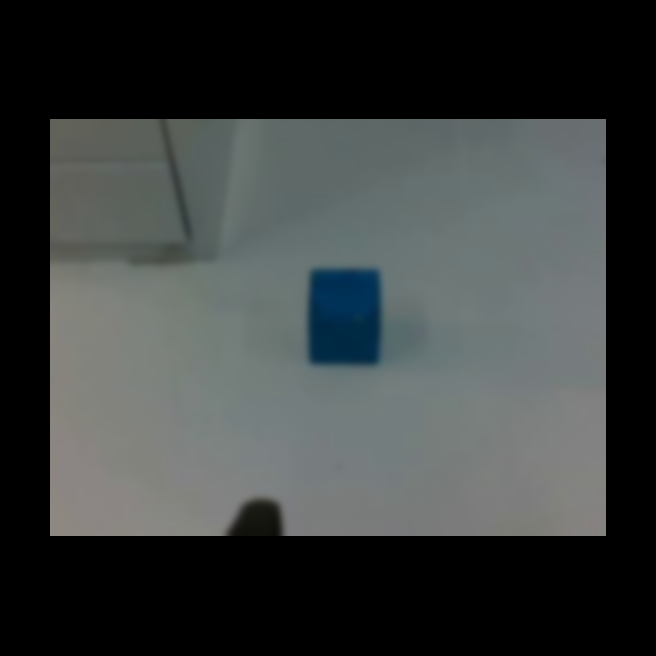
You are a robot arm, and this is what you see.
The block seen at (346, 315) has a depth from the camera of 474 millimetres.
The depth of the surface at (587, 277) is 568 millimetres.
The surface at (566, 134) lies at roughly 702 millimetres from the camera.
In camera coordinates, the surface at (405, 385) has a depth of 497 millimetres.
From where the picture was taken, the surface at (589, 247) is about 591 millimetres away.
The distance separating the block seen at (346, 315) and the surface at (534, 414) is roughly 146 millimetres.
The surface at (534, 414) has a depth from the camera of 479 millimetres.
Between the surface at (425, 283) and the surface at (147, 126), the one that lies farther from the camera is the surface at (425, 283).
